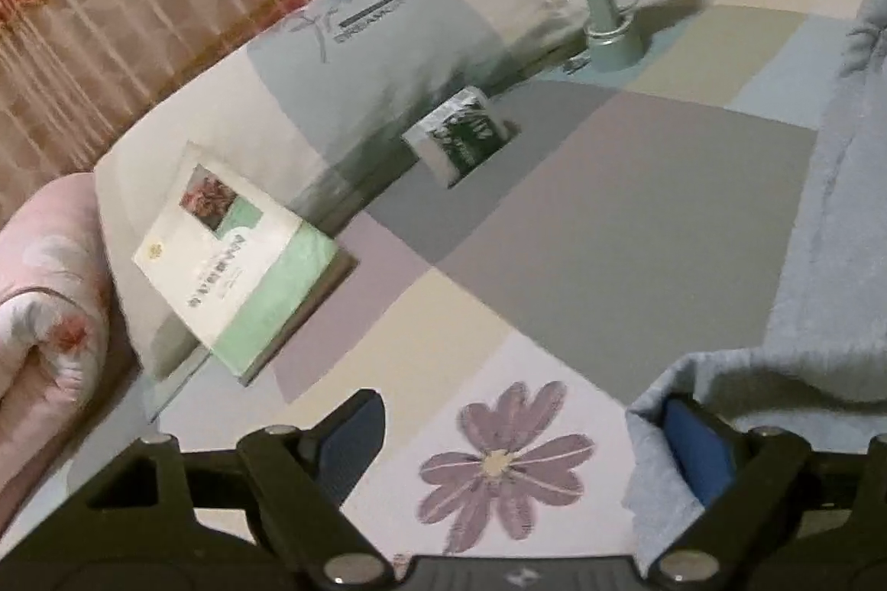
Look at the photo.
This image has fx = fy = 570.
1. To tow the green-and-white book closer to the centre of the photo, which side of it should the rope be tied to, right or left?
Right
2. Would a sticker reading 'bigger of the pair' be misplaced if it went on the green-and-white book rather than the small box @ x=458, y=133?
No
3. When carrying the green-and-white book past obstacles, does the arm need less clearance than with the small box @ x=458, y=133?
No
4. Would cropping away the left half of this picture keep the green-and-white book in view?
No
